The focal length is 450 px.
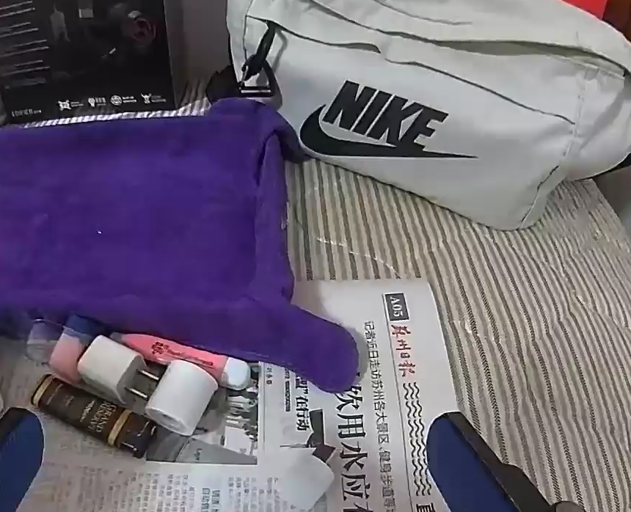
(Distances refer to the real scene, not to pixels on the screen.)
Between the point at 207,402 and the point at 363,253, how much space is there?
163 millimetres

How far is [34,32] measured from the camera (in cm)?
35.8

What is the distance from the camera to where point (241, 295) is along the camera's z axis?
0.245 metres

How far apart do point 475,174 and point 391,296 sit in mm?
124

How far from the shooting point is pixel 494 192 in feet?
1.108

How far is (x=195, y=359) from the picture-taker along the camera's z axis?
0.804 feet

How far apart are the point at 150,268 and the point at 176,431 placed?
12.1 cm

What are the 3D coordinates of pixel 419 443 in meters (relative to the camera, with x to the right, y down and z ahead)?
(0.061, 0.101, 0.231)

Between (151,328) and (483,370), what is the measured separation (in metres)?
0.209

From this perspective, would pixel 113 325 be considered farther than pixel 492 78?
No

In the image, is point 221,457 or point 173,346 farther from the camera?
point 173,346

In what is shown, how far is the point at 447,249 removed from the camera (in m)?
0.345

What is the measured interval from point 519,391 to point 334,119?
0.242 metres

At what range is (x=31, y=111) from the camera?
426mm

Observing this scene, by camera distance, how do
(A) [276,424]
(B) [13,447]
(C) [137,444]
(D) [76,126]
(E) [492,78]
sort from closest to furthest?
(B) [13,447] → (C) [137,444] → (A) [276,424] → (E) [492,78] → (D) [76,126]

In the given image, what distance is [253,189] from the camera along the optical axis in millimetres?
356

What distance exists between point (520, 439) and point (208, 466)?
185mm

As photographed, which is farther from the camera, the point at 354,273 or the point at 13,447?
the point at 354,273

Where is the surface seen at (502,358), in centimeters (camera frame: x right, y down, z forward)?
(12.7, 6.5, 27.9)

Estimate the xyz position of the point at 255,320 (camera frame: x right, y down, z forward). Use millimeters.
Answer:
(-32, 35, 242)

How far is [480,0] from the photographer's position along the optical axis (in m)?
0.312

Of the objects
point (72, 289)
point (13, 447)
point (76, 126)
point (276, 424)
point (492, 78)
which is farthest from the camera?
point (76, 126)

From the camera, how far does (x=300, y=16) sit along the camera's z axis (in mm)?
331
